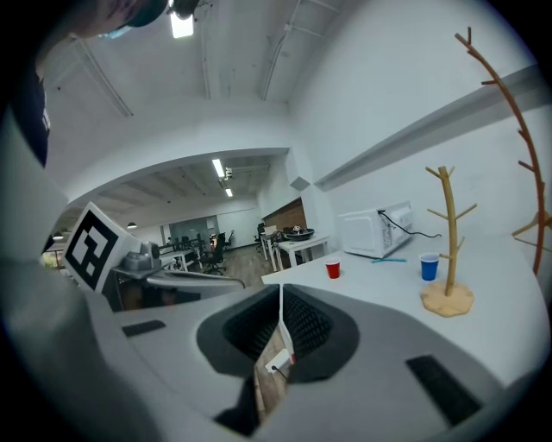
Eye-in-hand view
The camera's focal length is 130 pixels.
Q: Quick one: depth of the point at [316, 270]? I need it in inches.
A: 26 inches
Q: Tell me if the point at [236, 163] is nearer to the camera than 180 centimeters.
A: nope
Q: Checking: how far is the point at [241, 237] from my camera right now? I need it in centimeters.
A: 553 centimeters
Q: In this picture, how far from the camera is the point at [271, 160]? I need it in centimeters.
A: 360 centimeters
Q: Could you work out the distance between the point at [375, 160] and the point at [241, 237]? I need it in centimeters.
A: 540 centimeters
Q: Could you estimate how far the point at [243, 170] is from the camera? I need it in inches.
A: 158 inches
